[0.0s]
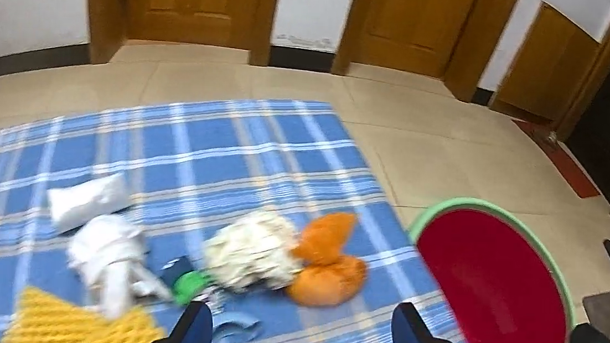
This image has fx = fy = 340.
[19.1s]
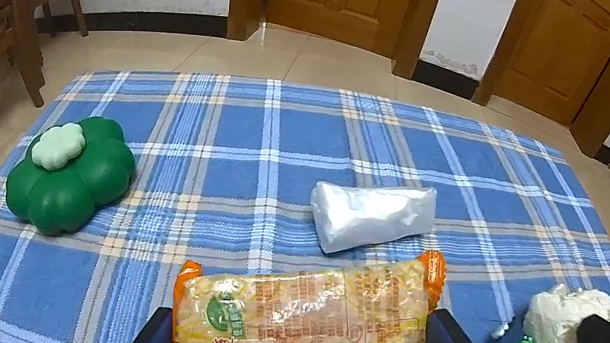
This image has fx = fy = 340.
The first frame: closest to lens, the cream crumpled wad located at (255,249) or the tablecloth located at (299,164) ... the cream crumpled wad
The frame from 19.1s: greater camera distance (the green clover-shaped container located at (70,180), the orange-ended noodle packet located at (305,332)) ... the green clover-shaped container
